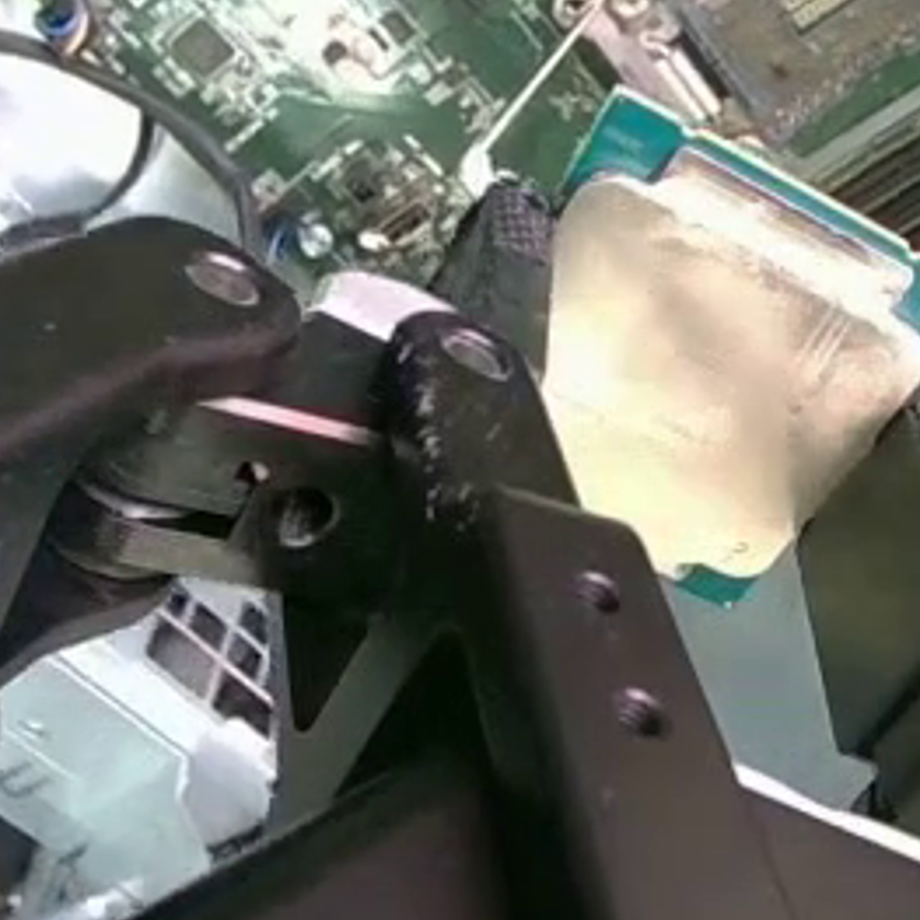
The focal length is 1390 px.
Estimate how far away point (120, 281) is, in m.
0.097
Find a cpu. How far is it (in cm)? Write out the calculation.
Position in the image: (708, 376)
Edge pixels: (547, 266), (863, 453)
Size in the image = √((863 − 547)² + (453 − 266)²) = 367 px
True size ≈ 4.1 cm
Depth = focal length × true size ÷ size in the image = 1390 × 4.1 ÷ 367 = 15.5 cm
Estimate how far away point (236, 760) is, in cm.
34.3
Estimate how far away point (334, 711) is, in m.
0.101
